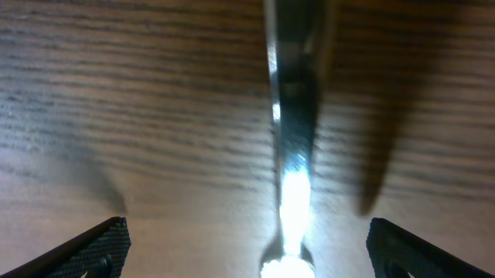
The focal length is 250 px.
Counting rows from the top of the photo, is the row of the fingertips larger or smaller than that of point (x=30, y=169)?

larger

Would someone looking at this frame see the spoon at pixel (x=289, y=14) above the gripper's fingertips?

yes

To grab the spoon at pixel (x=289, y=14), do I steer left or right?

right

